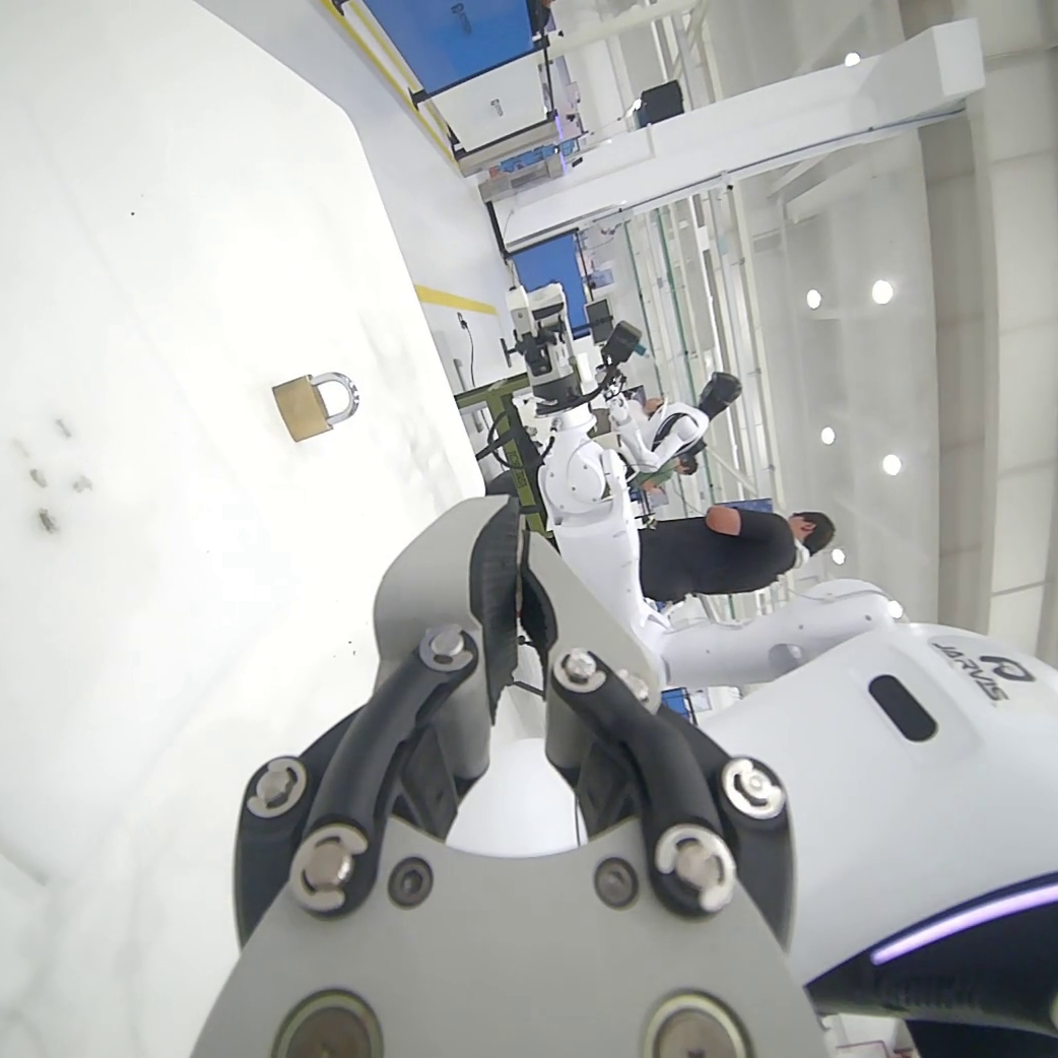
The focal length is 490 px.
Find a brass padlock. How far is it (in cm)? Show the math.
Position in the image: (300, 400)
Endpoints: (309, 376), (329, 430)
Size in the image = √((329 − 309)² + (430 − 376)²) = 58 px
Real size ≈ 4.3 cm
Depth = focal length × real size / size in the image = 490 × 4.3 / 58 = 36.3 cm
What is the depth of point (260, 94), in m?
0.431
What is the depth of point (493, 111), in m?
4.047
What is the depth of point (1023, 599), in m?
3.636
